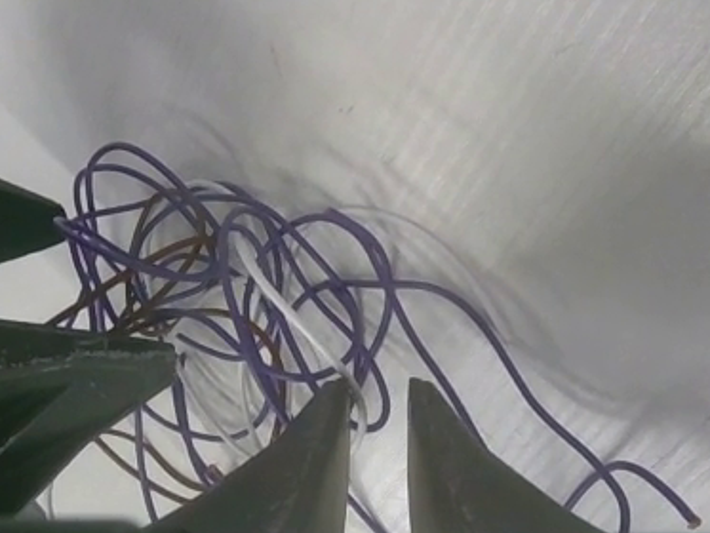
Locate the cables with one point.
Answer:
[225, 296]

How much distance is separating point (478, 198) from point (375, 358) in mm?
50

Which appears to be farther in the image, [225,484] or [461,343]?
[461,343]

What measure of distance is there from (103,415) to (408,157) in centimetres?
9.4

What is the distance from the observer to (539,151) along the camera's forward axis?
0.155m

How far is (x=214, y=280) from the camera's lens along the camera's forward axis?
0.208 meters

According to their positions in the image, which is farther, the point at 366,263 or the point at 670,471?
the point at 366,263

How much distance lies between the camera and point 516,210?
16.0 cm

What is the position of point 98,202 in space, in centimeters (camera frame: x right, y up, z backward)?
(-7.9, 1.9, -23.2)

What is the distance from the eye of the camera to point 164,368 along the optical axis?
0.187m

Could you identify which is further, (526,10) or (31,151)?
(31,151)

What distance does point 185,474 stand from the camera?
23.8 centimetres

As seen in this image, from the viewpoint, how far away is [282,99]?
0.613 feet

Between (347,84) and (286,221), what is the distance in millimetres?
39

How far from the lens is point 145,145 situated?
21.5 cm

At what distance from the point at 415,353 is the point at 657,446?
2.33 inches

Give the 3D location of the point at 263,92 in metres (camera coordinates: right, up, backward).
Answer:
(-0.023, 0.043, -0.189)

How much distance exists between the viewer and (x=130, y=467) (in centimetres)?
25.2
